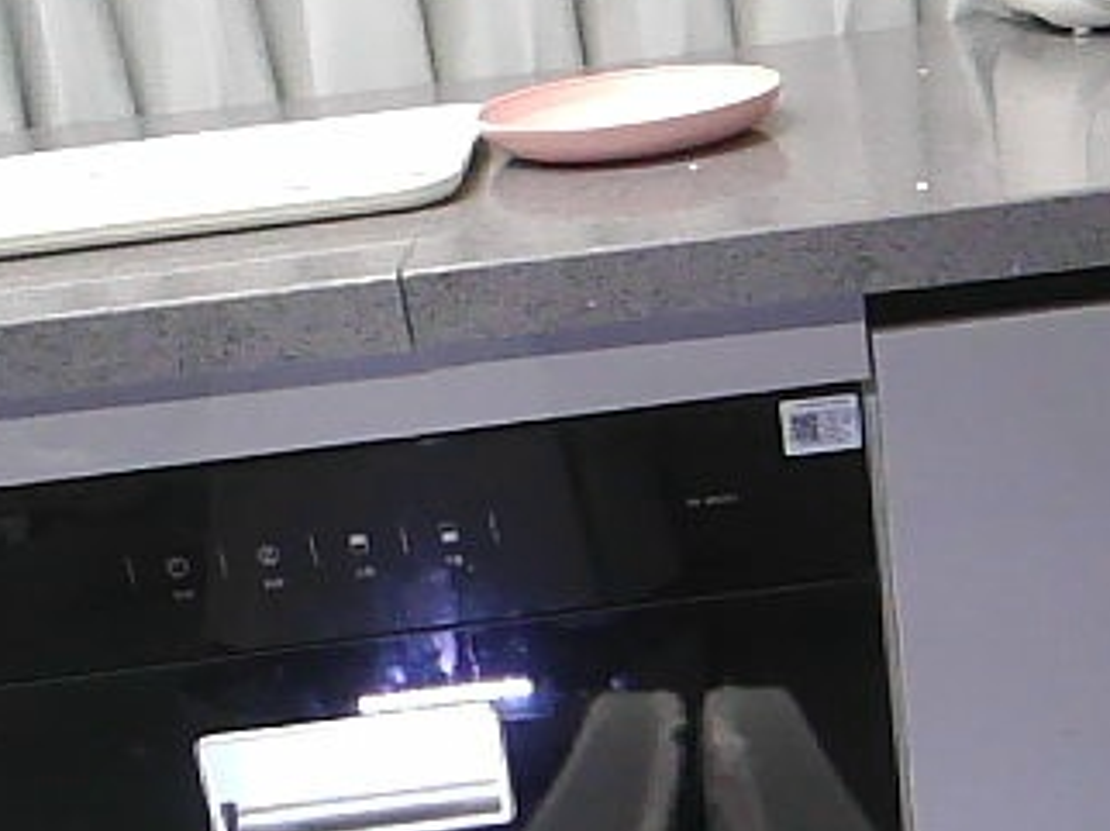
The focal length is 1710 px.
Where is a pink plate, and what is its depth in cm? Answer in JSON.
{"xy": [684, 115], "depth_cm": 100.1}
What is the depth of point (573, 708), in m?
0.940
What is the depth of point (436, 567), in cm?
90.7
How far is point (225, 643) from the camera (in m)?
0.918
